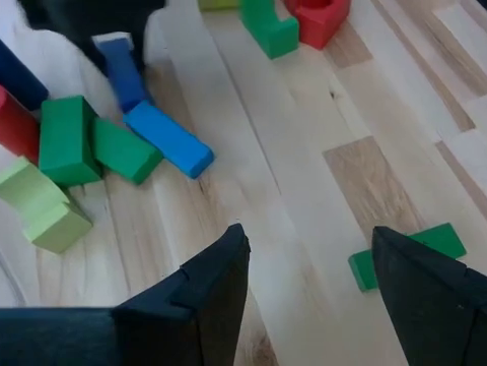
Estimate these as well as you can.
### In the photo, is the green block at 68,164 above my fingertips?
Yes.

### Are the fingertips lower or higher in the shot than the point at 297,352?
In the shot, the fingertips appear higher than the point at 297,352.

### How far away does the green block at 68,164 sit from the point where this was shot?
Its depth is about 22.3 cm.

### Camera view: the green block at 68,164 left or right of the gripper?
Left, as far as I can tell.

